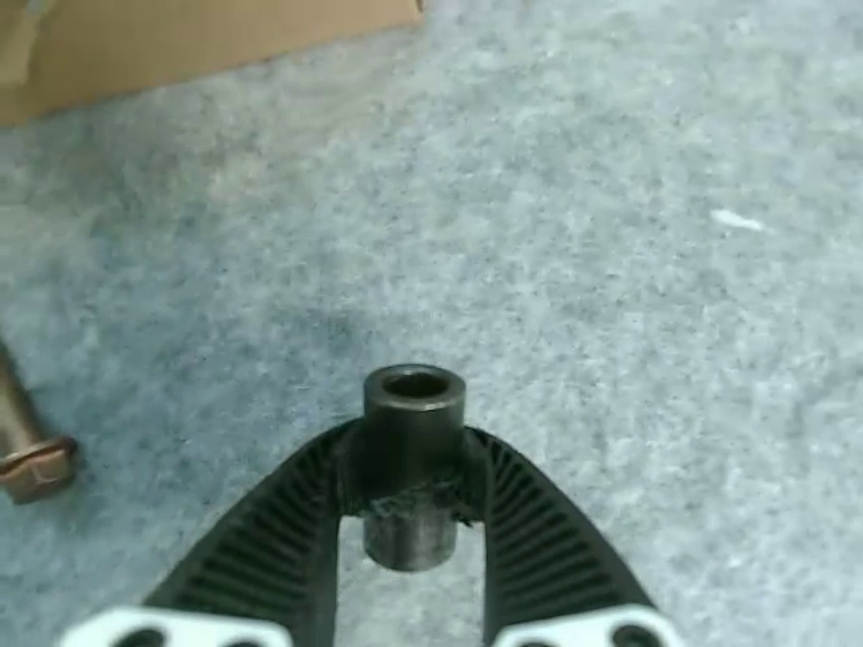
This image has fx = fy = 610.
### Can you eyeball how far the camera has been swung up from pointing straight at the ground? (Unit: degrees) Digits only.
5

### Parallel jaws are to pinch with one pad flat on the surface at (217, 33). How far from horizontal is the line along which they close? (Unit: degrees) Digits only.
3

